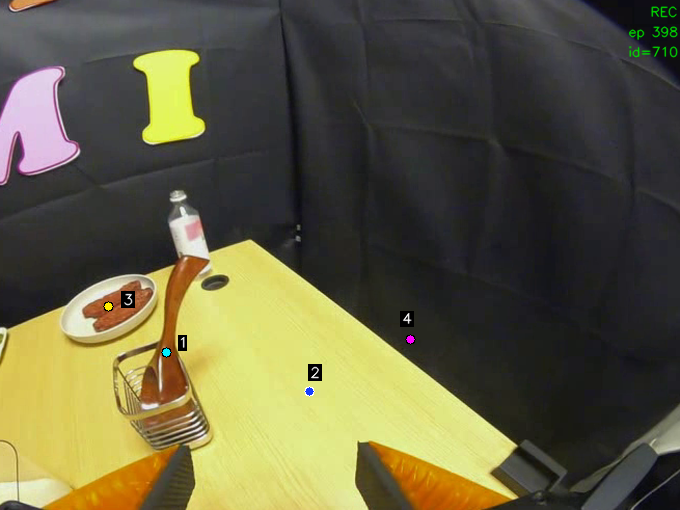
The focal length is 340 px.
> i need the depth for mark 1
28.4 cm from the camera.
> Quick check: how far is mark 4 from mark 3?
Roughly 79.0 cm.
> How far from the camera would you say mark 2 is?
I'd estimate 36.0 cm.
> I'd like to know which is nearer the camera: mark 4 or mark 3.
The nearer one is mark 3.
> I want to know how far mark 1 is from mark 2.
I get 17.3 cm.
